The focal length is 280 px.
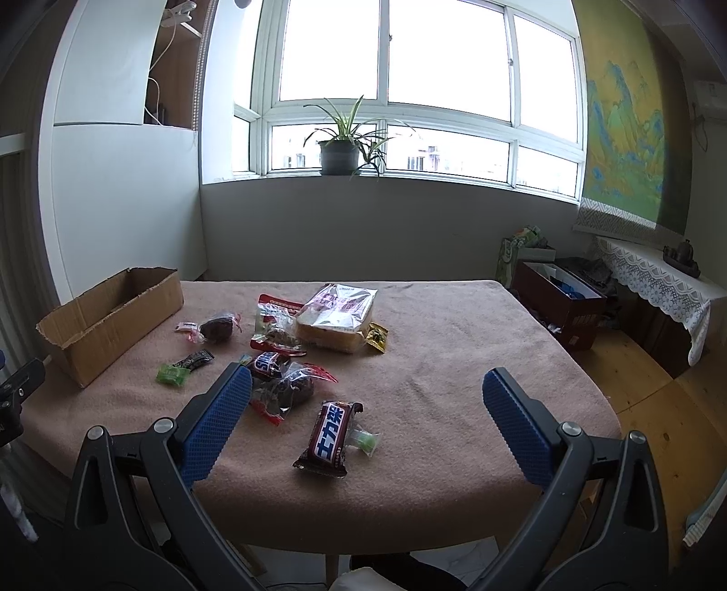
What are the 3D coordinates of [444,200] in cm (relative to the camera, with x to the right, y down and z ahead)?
(26.8, -29.3, 88.8)

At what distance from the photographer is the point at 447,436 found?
0.21 meters

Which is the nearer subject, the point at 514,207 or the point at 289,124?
the point at 514,207

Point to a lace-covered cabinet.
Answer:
(659, 282)

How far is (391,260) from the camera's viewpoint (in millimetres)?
961

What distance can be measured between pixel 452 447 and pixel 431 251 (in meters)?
0.82

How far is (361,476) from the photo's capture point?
178 millimetres

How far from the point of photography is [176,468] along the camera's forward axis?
46mm

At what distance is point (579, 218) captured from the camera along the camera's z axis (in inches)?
35.83

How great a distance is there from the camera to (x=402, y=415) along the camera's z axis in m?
0.24

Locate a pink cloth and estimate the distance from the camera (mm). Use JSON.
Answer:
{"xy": [455, 341], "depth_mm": 352}

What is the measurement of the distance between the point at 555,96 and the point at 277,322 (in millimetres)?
2308

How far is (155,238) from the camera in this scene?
602mm

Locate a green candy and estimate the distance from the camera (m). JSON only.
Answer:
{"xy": [172, 374], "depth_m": 0.248}

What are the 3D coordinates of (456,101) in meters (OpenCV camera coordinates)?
(0.575, -1.165, 1.403)

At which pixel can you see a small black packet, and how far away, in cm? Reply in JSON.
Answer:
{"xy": [192, 359], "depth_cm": 27.6}

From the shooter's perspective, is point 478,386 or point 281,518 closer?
point 281,518

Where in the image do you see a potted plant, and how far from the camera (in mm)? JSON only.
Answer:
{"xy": [338, 150], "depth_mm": 815}

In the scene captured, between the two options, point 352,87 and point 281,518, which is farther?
point 352,87

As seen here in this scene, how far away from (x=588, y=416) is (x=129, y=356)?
0.56 meters

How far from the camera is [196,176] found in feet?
2.58

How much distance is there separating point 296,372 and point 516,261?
2.871ft

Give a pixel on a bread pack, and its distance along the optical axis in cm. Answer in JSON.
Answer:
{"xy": [338, 314], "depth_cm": 34.1}
